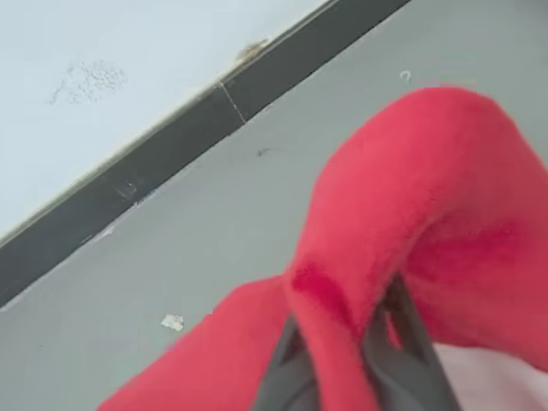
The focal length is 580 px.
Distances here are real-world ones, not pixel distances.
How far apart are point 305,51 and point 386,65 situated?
6.4 centimetres

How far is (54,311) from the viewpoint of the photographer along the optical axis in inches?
17.28

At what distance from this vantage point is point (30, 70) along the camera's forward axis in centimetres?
35.7

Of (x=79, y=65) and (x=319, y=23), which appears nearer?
(x=79, y=65)

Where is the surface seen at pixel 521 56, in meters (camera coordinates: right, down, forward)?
(0.179, -0.110, 0.398)

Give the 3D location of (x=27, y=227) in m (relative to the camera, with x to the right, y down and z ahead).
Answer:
(-0.169, 0.015, 0.426)

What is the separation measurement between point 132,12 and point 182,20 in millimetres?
33

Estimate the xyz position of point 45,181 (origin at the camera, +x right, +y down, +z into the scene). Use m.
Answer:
(-0.152, -0.017, 0.412)

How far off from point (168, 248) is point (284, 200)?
0.090 metres

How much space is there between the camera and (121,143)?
42.3cm

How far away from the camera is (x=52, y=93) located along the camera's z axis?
0.373m

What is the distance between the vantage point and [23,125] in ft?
1.238

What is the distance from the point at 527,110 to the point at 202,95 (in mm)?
230

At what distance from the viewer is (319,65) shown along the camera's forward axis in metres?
0.457

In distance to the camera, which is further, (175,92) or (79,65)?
(175,92)

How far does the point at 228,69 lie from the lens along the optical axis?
425 mm

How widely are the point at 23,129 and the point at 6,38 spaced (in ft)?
0.203

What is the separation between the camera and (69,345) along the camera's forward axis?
0.420 m

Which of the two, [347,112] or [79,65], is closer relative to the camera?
[79,65]

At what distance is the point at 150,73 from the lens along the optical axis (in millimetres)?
396

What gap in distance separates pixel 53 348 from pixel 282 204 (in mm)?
187
